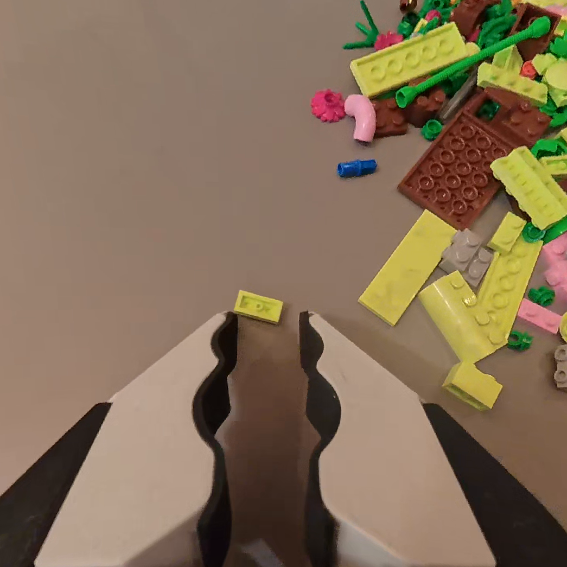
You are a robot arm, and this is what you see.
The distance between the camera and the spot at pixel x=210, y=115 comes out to 0.191 metres.
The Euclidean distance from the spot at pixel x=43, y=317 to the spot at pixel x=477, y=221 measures 0.169 metres.
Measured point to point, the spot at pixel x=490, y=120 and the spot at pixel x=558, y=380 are 0.113 metres apart.
